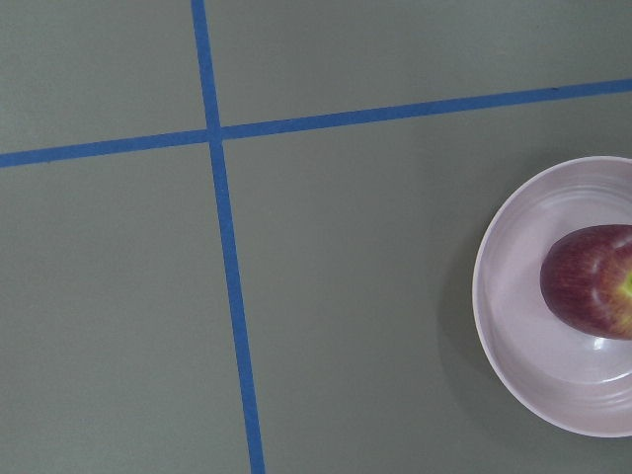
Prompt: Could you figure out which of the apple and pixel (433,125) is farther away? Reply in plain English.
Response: Of the apple and pixel (433,125), the one with the larger depth is pixel (433,125).

